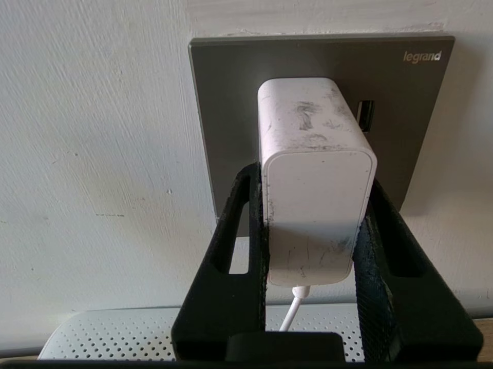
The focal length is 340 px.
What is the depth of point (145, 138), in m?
0.135
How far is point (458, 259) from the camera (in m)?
0.192
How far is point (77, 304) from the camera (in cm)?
20.0
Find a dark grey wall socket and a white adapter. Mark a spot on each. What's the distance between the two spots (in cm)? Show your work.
Dark grey wall socket: at (384, 68), depth ~ 11.5 cm
White adapter: at (318, 159), depth ~ 8.4 cm
Difference across the image ~ 4.3 cm
Depth difference = 11.5 - 8.4 = 3.1 cm
Distance = sqrt(difference across the image**2 + depth difference**2) = sqrt(4.3**2 + 3.1**2) = 5.3 cm
